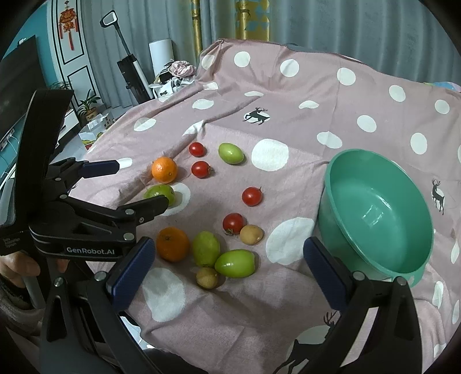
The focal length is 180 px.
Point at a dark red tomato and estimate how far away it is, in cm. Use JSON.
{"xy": [252, 196], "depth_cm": 26.2}
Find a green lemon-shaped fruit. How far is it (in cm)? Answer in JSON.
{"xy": [229, 152], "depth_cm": 31.9}
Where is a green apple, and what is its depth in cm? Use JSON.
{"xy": [205, 244], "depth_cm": 20.4}
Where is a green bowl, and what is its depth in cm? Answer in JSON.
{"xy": [375, 222], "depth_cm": 23.1}
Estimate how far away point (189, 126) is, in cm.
43.4
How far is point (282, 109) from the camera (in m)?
0.48
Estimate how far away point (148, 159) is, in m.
0.36
